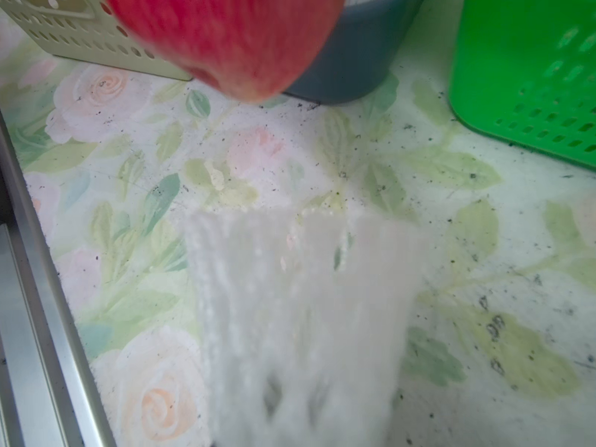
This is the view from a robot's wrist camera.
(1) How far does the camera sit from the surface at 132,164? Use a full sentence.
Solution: The depth at the surface at 132,164 is 19.5 cm.
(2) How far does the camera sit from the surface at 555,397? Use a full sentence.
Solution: The depth at the surface at 555,397 is 11.4 cm.
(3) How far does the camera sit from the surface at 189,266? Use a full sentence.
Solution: The depth at the surface at 189,266 is 15.7 cm.
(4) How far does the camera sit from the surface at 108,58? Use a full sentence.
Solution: The depth at the surface at 108,58 is 23.2 cm.
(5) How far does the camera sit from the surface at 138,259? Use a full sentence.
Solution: The depth at the surface at 138,259 is 16.3 cm.
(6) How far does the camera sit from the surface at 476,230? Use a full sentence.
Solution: The depth at the surface at 476,230 is 14.6 cm.
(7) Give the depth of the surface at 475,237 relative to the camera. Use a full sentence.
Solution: Measured from the camera, the surface at 475,237 is 14.4 cm away.
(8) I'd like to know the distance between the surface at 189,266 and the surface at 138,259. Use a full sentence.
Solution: The segment joining the surface at 189,266 and the surface at 138,259 has a length of 3.7 cm.
